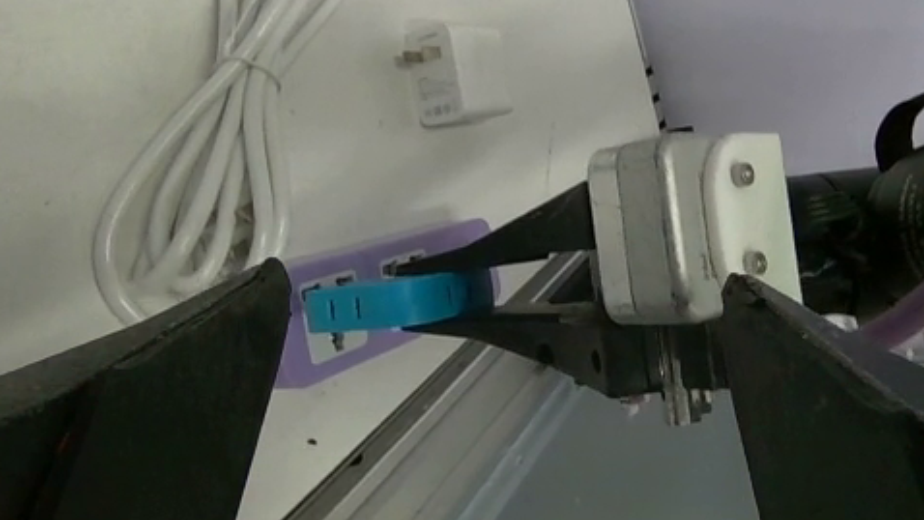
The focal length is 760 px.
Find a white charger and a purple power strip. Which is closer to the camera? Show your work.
White charger: at (455, 62), depth: about 41.6 cm
Purple power strip: at (314, 358), depth: about 30.7 cm
Compare the depths: 30.7 < 41.6
Answer: purple power strip
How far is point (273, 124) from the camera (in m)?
0.297
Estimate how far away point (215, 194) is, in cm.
27.6
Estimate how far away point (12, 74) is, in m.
0.249
